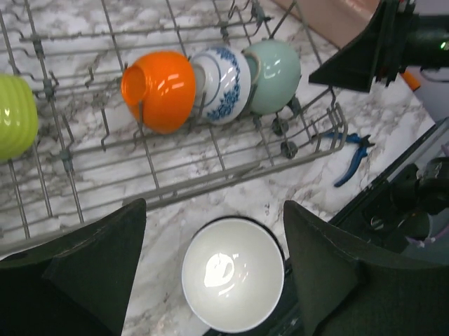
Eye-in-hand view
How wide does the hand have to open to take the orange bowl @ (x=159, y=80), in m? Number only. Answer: 0.098
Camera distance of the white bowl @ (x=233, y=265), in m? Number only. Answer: 0.333
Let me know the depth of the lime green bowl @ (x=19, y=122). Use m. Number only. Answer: 0.311
